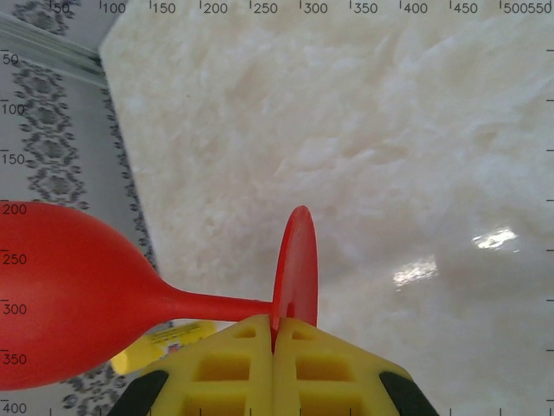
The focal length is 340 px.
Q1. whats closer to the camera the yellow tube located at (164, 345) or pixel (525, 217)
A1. That would be pixel (525, 217).

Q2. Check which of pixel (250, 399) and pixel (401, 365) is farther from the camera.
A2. Pixel (401, 365), I'd say.

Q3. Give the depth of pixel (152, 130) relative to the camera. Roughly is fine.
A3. About 448 mm.

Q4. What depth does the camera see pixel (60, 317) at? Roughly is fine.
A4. 116 mm.

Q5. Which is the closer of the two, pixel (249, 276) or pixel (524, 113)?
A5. The nearer one is pixel (524, 113).

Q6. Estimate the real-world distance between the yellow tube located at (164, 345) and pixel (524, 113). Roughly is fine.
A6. That's roughly 332 mm.

